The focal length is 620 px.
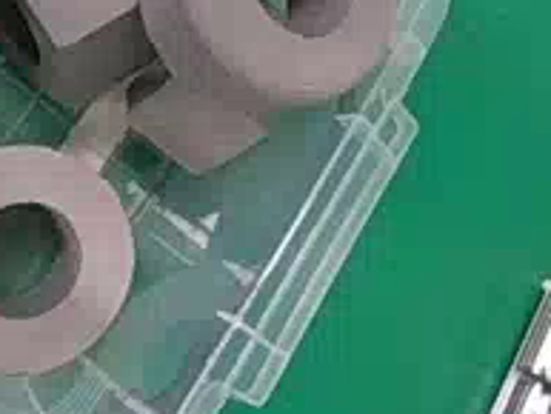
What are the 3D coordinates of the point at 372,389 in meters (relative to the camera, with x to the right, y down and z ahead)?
(0.065, 0.125, 0.439)

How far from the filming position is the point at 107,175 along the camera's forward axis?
0.33 meters

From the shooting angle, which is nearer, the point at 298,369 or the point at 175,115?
the point at 175,115

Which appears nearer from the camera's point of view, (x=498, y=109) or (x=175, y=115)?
(x=175, y=115)

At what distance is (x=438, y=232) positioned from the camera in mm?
467

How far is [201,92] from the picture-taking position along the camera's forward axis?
0.791 feet

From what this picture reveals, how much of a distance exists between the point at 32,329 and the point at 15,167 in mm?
72

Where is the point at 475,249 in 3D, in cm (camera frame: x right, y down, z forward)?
(15.1, 3.2, 48.7)

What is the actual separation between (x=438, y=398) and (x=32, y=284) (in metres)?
0.31

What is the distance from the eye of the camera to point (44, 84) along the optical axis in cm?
26.5

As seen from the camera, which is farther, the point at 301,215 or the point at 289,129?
the point at 289,129

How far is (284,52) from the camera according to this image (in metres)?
0.22

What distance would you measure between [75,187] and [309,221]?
0.356ft

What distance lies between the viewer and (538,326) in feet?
1.63

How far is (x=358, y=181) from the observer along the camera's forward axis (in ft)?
0.81

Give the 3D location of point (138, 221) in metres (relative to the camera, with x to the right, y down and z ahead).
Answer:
(-0.075, 0.007, 0.333)

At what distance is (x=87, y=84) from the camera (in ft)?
0.84

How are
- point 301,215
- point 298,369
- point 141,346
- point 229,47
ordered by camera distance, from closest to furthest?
1. point 229,47
2. point 301,215
3. point 141,346
4. point 298,369

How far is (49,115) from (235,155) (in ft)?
0.34

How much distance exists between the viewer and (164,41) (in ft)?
0.74

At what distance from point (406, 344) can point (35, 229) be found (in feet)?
0.89

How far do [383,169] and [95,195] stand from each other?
0.418ft

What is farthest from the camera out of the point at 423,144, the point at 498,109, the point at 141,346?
the point at 498,109
